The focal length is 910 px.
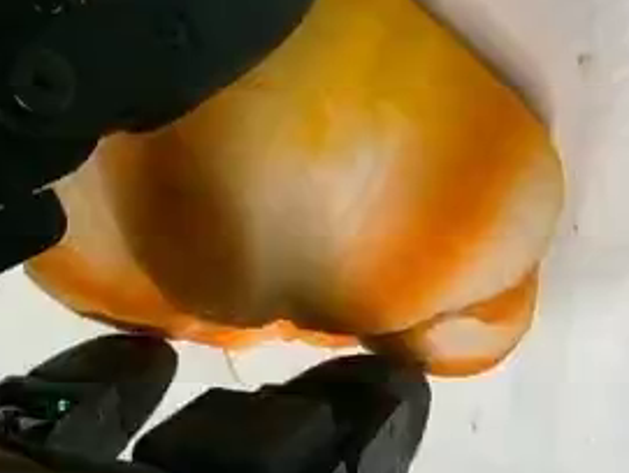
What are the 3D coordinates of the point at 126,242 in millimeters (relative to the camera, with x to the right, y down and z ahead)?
(-30, 1, 143)

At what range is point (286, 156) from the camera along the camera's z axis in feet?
0.446

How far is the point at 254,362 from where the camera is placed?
215 mm

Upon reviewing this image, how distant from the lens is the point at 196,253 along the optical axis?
146 millimetres

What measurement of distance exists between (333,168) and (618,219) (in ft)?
0.228

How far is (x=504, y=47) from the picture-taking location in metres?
0.156

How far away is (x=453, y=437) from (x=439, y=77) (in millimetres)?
136

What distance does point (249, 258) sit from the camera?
14.4cm

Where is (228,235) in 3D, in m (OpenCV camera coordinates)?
(-0.014, 0.000, 0.143)

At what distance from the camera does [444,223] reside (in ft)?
0.470

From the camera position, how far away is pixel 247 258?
0.144 metres

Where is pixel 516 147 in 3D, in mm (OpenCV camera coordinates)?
(32, -14, 148)

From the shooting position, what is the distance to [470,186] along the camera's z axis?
0.473 feet

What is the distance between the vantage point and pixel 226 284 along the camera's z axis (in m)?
0.146

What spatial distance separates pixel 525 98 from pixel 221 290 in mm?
63
